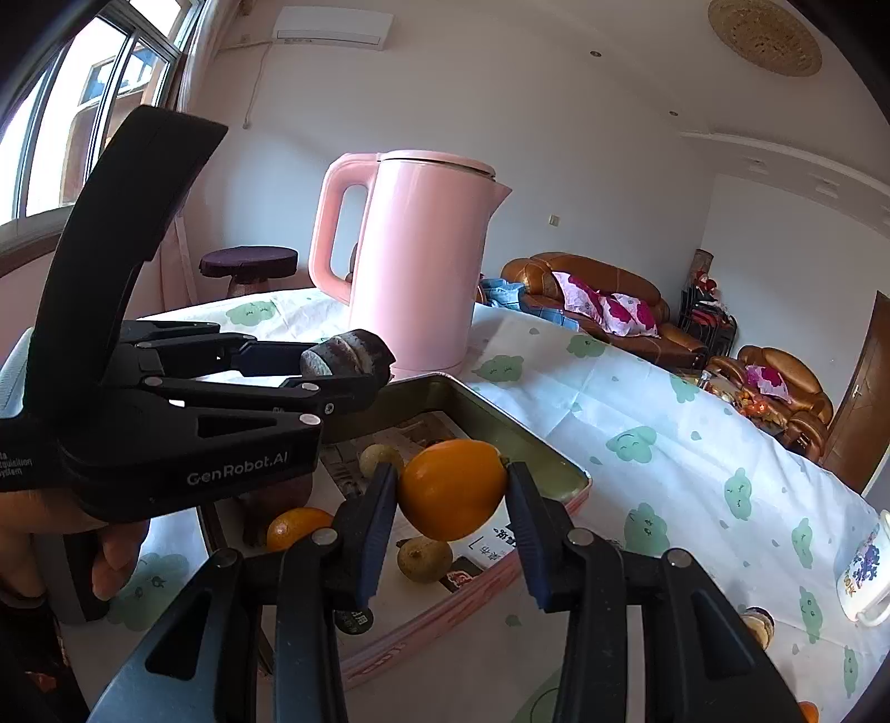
Input: How wide do my fingers need to spread to hold the orange near (452, 485)?
Output: Around 1.5 inches across.
Input: The tray near (366, 653) to the orange near (452, 485), how far?
Output: Roughly 2.7 inches in a straight line.
